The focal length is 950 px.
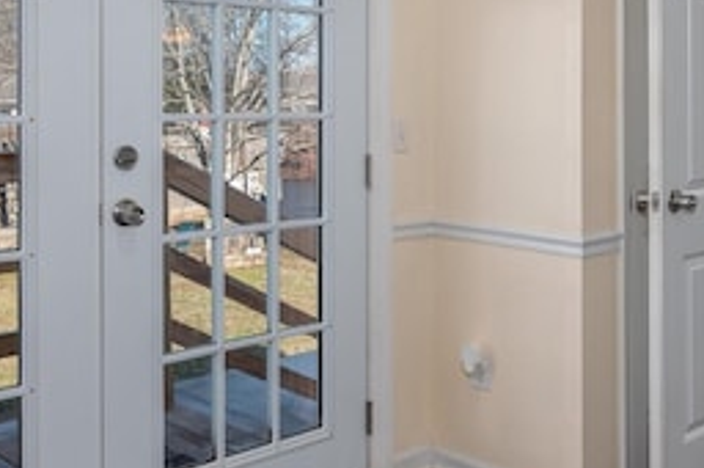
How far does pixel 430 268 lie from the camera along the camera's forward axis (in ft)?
10.7

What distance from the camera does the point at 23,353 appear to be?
243cm

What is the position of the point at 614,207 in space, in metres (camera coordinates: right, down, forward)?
(0.82, -0.08, 2.90)

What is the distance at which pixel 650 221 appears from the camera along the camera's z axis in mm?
2685

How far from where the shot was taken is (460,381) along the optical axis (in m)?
3.21

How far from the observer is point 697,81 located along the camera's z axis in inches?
108

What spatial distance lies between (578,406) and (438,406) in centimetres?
59

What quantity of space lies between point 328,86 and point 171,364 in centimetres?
92

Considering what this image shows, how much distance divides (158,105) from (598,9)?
130cm

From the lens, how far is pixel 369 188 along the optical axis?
10.0ft

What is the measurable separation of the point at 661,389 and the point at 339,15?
1.46 m

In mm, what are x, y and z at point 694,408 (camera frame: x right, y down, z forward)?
(1032, 522, 2845)

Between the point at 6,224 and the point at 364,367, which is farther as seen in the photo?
the point at 364,367

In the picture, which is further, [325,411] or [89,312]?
[325,411]

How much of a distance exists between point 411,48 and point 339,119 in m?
0.38

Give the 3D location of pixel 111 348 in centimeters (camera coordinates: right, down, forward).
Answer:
(-60, 28, 256)

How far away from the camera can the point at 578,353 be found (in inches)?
112

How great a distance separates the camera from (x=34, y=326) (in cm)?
243

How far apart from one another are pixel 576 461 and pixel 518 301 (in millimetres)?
498

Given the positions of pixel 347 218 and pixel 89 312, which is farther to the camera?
pixel 347 218

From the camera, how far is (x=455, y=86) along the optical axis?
3116mm
